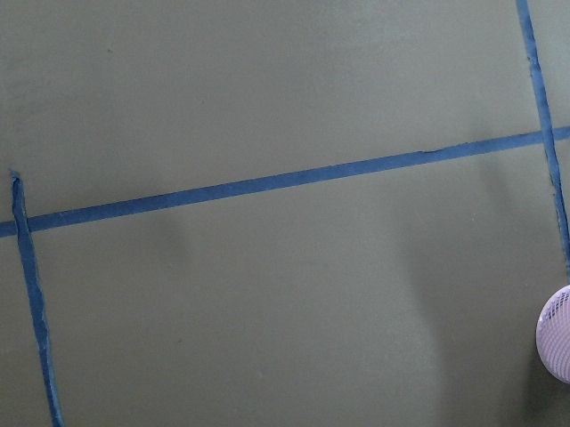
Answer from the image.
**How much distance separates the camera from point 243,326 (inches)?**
Point 243,326 sits about 11.9 inches away.

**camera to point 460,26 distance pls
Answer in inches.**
About 12.9 inches.

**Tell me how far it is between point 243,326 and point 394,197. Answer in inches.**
It comes to 5.9 inches.

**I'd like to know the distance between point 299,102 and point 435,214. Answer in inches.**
About 5.3 inches, straight-line.

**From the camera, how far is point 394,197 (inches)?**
Depth: 12.5 inches.

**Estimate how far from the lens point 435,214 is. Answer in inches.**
It's 12.7 inches away.

